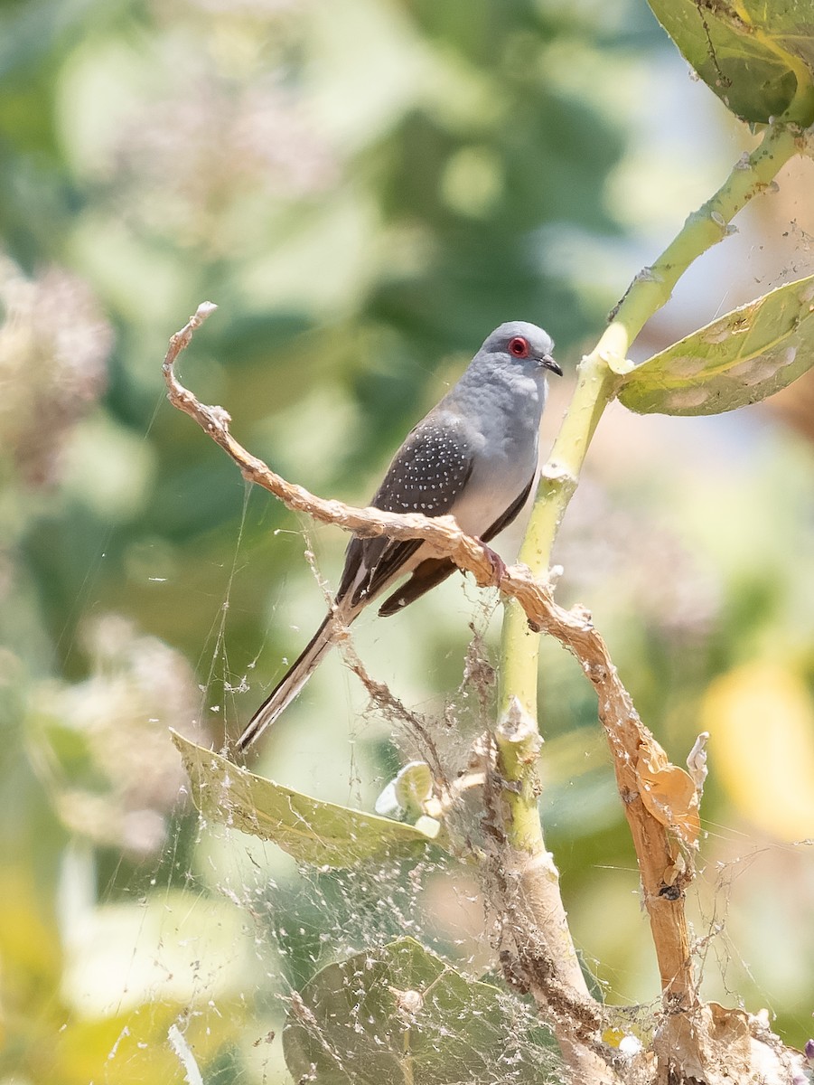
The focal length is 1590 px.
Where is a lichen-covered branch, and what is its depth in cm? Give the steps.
Pixel: (575, 634)
Endpoints: (191, 319), (689, 986)
Size in pixels = √((689 − 191)² + (986 − 319)²) = 832 px
Actual size ≈ 31.9 cm
Distance from the camera = focal length × actual size / size in pixels = 1590 × 31.9 / 832 = 61.0 cm
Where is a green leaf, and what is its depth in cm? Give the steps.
Pixel: (293, 814)
Endpoints: (184, 766), (427, 842)
Size in pixels = √((427 − 184)² + (842 − 766)²) = 255 px
Actual size ≈ 10.3 cm
Distance from the camera = focal length × actual size / size in pixels = 1590 × 10.3 / 255 = 64.2 cm
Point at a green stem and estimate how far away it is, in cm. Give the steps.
Pixel: (602, 394)
Endpoints: (515, 839), (770, 128)
Size in pixels = √((770 − 515)² + (839 − 128)²) = 755 px
Actual size ≈ 31.2 cm
Distance from the camera = focal length × actual size / size in pixels = 1590 × 31.2 / 755 = 65.7 cm
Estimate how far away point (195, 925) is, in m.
0.698
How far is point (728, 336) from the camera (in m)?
0.633
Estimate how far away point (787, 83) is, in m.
0.686
